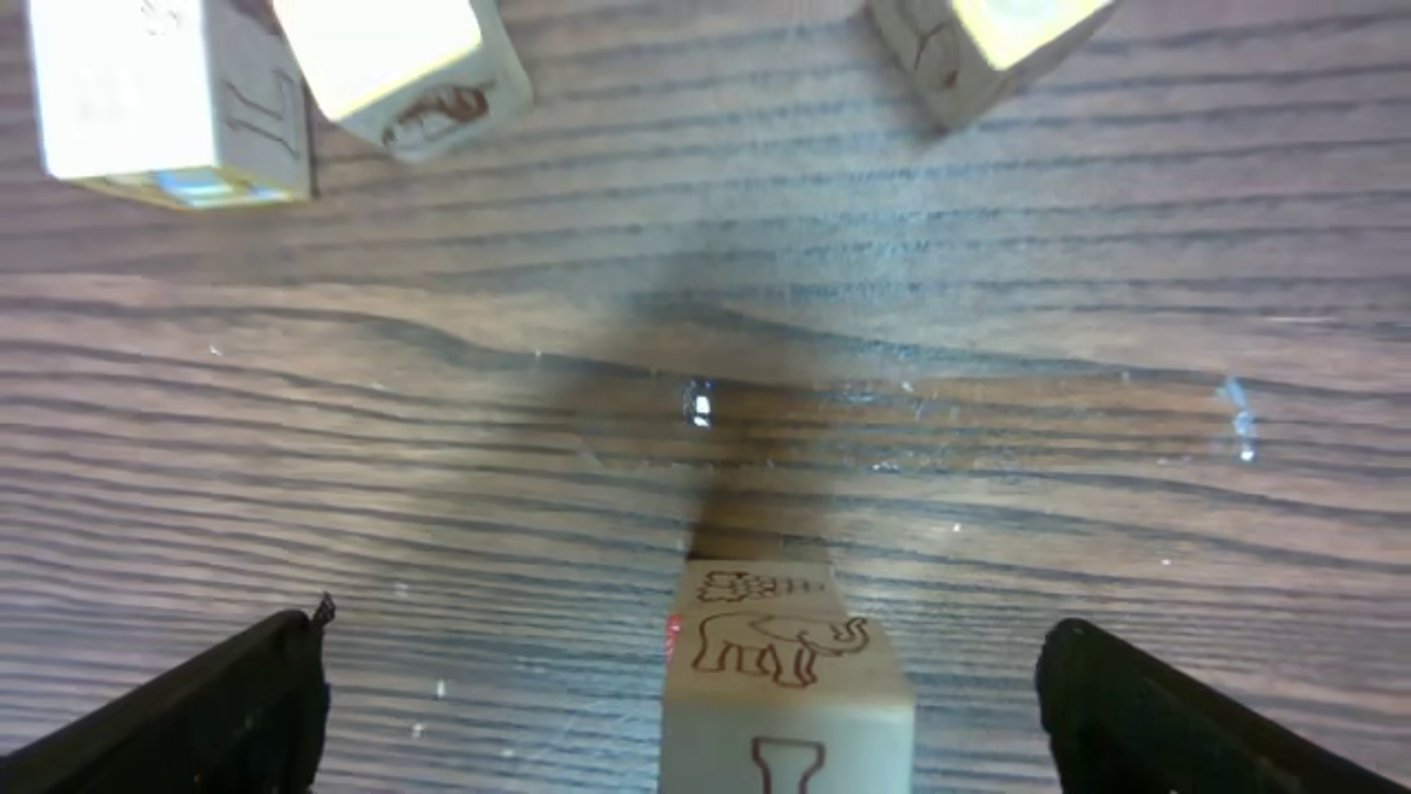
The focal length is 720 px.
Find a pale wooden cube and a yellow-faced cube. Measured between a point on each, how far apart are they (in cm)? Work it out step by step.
Pale wooden cube: at (413, 69), depth ≈ 11.6 cm
Yellow-faced cube: at (168, 84), depth ≈ 12.0 cm
Offset across the image ≈ 4.3 cm
Depth offset = 12.0 − 11.6 = 0.4 cm
Distance = √(offset across the image² + depth offset²) = √(4.3² + 0.4²) = 4.3 cm
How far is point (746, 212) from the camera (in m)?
0.143
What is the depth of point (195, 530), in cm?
15.5
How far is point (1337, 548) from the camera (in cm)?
13.7
